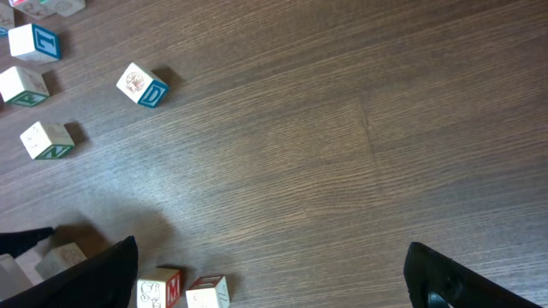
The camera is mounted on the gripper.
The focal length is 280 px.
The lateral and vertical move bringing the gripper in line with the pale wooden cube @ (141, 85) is 5.1 inches left and 0.7 inches up.
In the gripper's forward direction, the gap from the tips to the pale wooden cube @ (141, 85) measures 7.9 inches.
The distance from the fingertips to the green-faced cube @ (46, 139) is 12.2 inches.
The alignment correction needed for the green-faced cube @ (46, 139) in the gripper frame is 9.3 inches left and 1.4 inches down.
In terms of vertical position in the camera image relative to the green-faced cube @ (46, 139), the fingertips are further down.
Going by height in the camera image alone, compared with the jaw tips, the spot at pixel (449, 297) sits lower.
